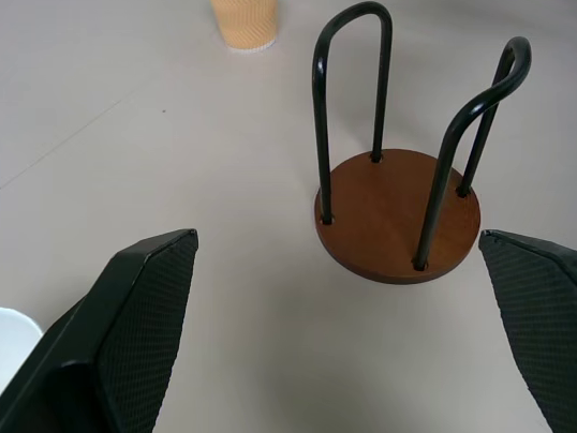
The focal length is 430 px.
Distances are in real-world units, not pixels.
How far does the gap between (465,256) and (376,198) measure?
65 mm

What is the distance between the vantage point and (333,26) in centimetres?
18.0

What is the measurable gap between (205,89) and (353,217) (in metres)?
0.200

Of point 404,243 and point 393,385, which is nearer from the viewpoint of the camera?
point 393,385

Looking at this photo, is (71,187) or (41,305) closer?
(41,305)

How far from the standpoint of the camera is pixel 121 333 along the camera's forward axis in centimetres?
6.5

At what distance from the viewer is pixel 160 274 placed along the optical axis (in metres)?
0.080

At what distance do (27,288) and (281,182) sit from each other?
0.594 ft

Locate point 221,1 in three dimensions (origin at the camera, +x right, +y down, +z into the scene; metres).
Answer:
(-0.060, -0.192, 0.372)

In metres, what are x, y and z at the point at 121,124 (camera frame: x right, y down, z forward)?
(-0.144, -0.079, 0.364)

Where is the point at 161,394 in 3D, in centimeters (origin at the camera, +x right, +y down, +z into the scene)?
(-2.4, 3.4, 8.0)

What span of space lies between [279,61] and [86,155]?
19.1 centimetres

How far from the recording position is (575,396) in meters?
0.069

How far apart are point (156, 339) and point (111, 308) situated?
0.050ft

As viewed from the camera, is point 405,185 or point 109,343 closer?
point 109,343

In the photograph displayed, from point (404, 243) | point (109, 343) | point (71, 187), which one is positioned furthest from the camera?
point (71, 187)

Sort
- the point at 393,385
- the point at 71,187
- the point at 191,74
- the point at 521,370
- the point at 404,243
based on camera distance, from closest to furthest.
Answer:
the point at 521,370, the point at 393,385, the point at 404,243, the point at 71,187, the point at 191,74

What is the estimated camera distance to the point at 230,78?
38.8 cm

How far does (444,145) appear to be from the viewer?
6.46 inches

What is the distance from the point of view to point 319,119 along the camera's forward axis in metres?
0.192

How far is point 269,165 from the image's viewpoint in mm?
314

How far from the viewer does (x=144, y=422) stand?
0.236ft

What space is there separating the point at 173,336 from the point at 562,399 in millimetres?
74
